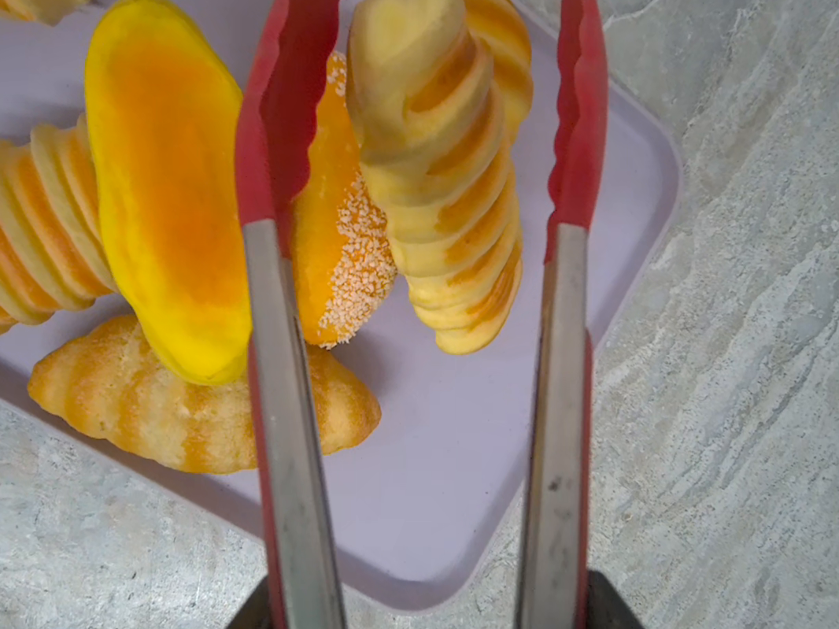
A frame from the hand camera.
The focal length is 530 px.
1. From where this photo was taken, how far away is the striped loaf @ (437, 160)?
16.0 cm
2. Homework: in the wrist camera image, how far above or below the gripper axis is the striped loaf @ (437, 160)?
5.1 cm up
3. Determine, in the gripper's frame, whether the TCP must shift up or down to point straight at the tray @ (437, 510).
down
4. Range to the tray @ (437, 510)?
27.3 cm
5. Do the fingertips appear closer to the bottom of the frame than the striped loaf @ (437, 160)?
yes
